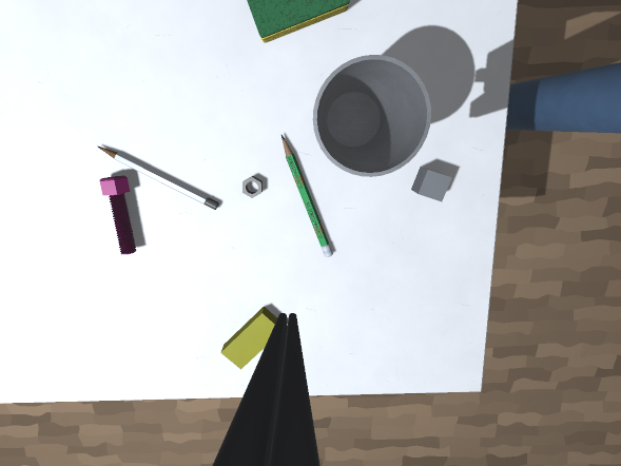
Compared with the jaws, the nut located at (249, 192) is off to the left.
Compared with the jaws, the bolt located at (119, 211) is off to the left.
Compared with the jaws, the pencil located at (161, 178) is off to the left.
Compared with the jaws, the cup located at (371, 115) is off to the right.
